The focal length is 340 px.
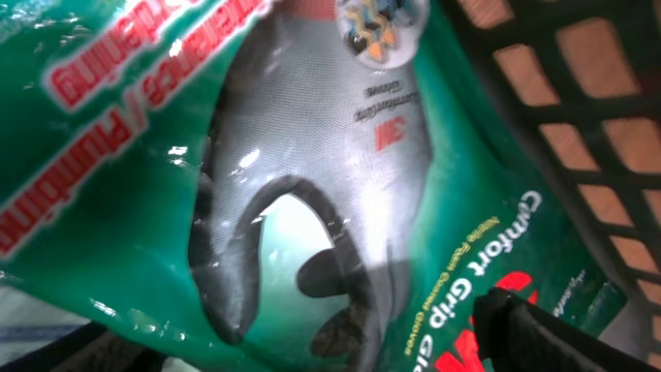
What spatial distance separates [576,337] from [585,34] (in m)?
0.088

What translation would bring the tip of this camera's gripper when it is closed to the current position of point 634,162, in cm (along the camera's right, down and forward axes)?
(11.2, -4.2, 2.6)

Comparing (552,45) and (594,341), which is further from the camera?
(552,45)

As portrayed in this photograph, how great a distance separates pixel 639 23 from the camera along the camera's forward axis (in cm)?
8.9

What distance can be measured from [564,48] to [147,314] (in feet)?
0.462

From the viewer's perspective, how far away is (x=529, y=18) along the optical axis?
0.107 m

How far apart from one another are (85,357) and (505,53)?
0.489 ft

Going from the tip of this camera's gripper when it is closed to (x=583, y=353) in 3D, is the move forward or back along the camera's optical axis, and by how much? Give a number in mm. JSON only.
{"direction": "back", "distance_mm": 35}

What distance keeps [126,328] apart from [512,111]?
0.483ft

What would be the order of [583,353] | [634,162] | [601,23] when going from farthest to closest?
[634,162] → [601,23] → [583,353]

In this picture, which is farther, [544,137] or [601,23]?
[544,137]

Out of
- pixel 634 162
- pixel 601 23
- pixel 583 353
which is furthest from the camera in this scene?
pixel 634 162

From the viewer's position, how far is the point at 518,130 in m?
0.140

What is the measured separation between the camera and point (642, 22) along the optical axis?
88mm

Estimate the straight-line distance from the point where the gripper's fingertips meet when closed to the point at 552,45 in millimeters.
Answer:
109

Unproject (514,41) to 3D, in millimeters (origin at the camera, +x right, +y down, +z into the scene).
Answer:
(64, -51, 116)

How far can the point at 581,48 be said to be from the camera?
0.103 meters

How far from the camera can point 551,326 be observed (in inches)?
2.74

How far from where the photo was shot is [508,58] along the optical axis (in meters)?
0.122

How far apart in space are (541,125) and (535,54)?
33 millimetres

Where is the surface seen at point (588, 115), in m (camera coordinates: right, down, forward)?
(0.092, -0.026, 0.119)

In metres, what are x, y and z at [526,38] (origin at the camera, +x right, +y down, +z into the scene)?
(0.066, -0.050, 0.113)

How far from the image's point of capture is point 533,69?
0.393 feet

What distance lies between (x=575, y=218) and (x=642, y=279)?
53 millimetres

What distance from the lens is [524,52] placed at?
0.117m

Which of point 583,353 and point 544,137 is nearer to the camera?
point 583,353
